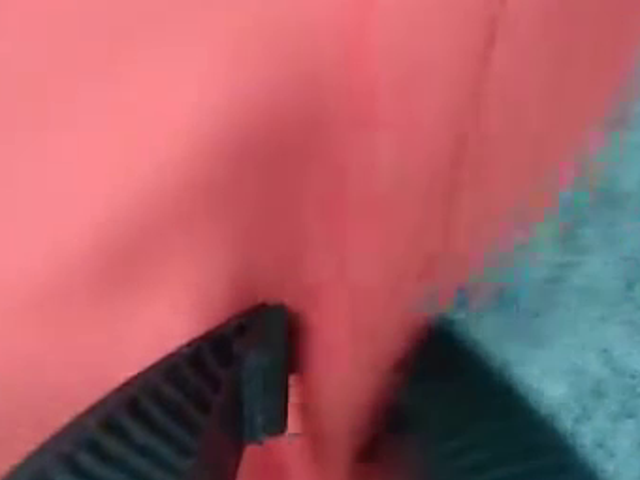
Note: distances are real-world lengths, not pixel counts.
Question: Based on this photo, what's the distance between point 384,441 and point 345,424?
Answer: Approximately 0.3 inches

Question: I need to know: is point 497,388 over 2.1 inches from the camera? Answer yes or no.
Answer: Yes

Question: In this picture, how far from the camera is point 548,375?
Answer: Approximately 4.9 inches

Question: How far would I have to move to get from point 497,388 to point 593,349 in a straight line?
Answer: Approximately 0.8 inches

